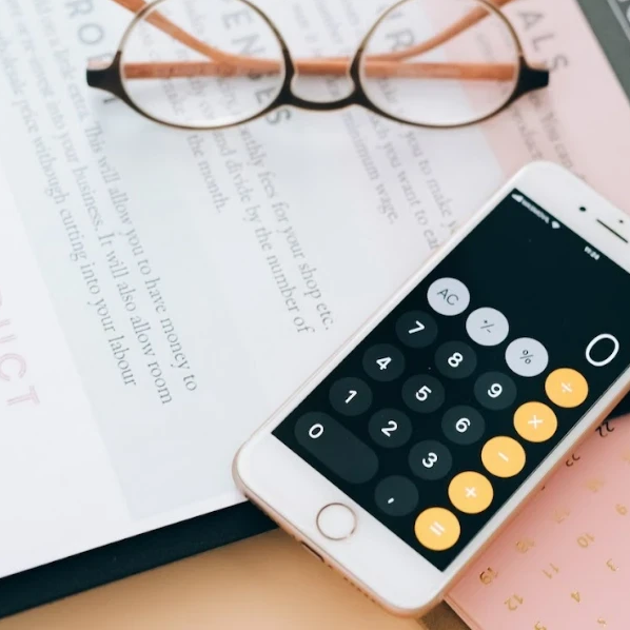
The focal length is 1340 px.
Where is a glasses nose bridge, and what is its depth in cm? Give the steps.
Position in the image: (323, 79)
Endpoints: (280, 96), (359, 78)
Size in pixels = sqrt((359 - 280)^2 + (96 - 78)^2) = 81 px
Physical size ≈ 2.6 cm
Distance = focal length * physical size / size in pixels = 1340 * 2.6 / 81 = 43.0 cm
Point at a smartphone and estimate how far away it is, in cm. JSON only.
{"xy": [468, 387], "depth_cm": 38.5}
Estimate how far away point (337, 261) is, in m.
0.400
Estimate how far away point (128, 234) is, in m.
0.396
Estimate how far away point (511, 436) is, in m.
0.379
